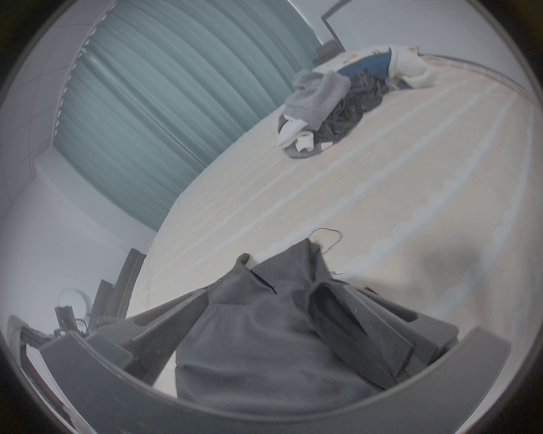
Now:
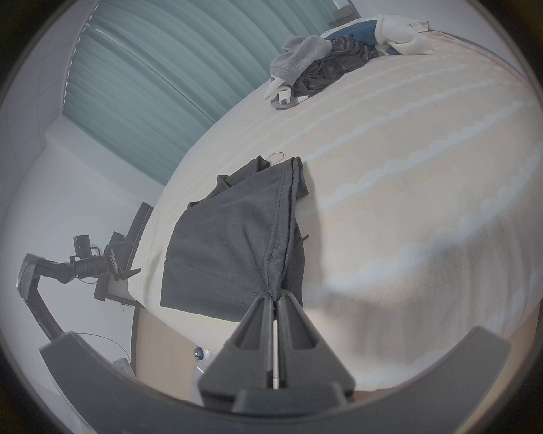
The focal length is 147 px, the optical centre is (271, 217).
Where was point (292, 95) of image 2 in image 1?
[314, 141]
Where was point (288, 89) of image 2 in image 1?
[310, 134]
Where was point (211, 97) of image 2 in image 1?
[202, 140]
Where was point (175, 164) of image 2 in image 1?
[165, 209]
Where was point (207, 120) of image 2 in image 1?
[197, 163]
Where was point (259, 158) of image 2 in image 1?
[308, 243]
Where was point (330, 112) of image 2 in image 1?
[381, 169]
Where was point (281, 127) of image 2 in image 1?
[312, 184]
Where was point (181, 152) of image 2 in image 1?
[171, 196]
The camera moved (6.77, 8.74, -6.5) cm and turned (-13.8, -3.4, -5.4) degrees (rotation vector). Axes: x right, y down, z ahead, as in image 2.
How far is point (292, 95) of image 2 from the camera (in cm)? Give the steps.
Same point in image 1: (314, 141)
Lens distortion: too large to triangulate
Depth ≈ 28.4 cm
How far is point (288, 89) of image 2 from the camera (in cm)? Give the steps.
Same point in image 1: (310, 134)
Lens distortion: too large to triangulate
Depth ≈ 27.3 cm
